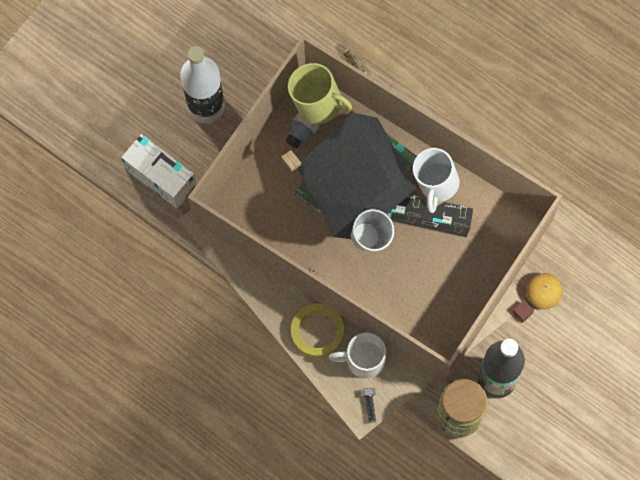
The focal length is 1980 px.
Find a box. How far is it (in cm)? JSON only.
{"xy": [355, 173], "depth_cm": 382.9}
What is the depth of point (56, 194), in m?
4.976
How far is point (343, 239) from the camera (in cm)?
397.3
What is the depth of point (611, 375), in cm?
389.9
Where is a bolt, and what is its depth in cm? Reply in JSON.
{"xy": [369, 403], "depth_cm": 386.9}
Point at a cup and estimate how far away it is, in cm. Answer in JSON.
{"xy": [372, 231], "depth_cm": 384.8}
